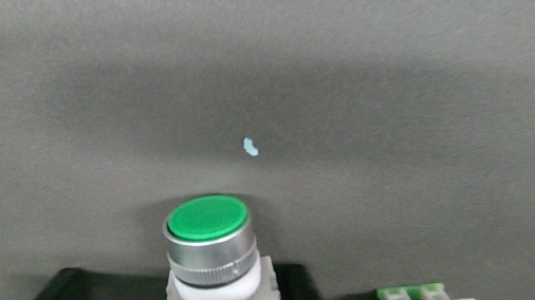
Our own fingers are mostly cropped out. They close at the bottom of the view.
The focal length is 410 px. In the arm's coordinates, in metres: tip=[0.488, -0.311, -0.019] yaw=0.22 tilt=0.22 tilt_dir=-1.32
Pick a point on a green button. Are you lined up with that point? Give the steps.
Green button: at (208, 218)
Going straight down, the gripper lands at: (184, 298)
Offset right in the picture ≈ 0.010 m
Offset up in the picture ≈ 0.050 m
Picture right, in the arm's axes = (cos(yaw), sin(yaw)) = (cos(0.22), sin(0.22)) = (0.976, 0.218)
Picture up, in the arm's axes = (-sin(yaw), cos(yaw)) = (-0.218, 0.976)
Move = offset right · picture right + offset up · picture up = 0.010 · (0.976, 0.218) + 0.050 · (-0.218, 0.976) = (-0.001, 0.051) m
Goal = tip + move = (0.488, -0.311) + (-0.001, 0.051) = (0.487, -0.260) m
Distance to move = √((-0.001)² + 0.051²) = 0.051 m
Lined up (within 0.02 m)? 0.051 ≥ 0.02, so no
